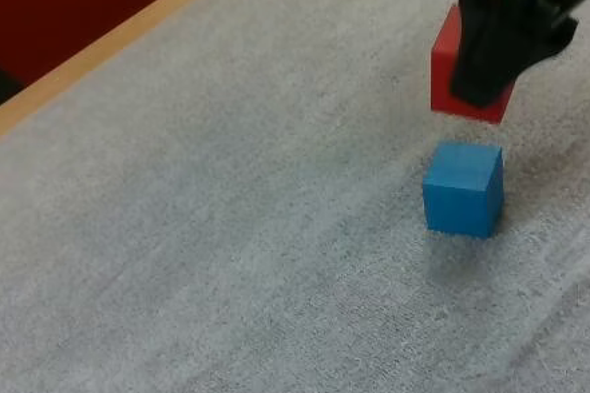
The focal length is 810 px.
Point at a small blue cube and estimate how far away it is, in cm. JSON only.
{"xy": [462, 190], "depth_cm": 46.8}
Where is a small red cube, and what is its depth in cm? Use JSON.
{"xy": [448, 59], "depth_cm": 39.7}
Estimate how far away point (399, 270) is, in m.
0.49
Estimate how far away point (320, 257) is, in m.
0.51
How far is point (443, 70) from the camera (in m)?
0.40
